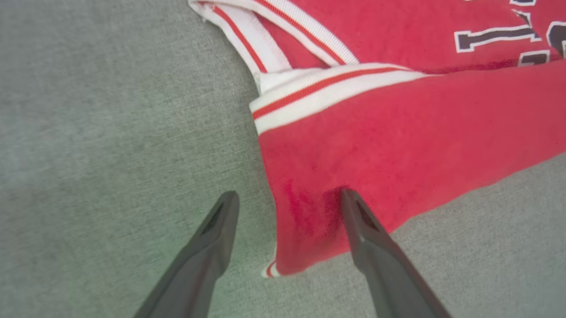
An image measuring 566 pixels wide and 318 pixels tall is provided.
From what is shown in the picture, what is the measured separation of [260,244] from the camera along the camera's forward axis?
0.14 m

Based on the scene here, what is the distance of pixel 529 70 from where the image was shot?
136mm

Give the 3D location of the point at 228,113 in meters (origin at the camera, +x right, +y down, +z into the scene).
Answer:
(-0.028, -0.024, 0.135)

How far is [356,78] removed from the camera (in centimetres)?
11.6

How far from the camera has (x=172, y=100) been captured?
0.13 meters

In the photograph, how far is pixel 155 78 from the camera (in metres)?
0.13

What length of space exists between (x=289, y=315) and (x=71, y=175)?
0.13 m

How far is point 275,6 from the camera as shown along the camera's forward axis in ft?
0.43

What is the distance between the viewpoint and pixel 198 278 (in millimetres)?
68

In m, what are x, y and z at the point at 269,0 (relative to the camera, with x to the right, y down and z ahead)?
(-0.007, -0.080, 0.132)

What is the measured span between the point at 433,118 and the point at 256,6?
0.10 m

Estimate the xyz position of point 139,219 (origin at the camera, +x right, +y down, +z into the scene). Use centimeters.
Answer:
(-7.2, 3.0, 12.8)

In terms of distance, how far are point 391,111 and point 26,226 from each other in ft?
0.60

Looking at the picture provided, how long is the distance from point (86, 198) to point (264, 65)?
110mm

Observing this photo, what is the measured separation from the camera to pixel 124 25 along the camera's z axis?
0.13m

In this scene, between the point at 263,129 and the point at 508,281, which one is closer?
the point at 263,129

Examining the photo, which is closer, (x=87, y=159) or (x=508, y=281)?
(x=87, y=159)

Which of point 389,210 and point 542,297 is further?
point 542,297

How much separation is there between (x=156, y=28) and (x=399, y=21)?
134 mm

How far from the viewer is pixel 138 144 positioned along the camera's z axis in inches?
5.09
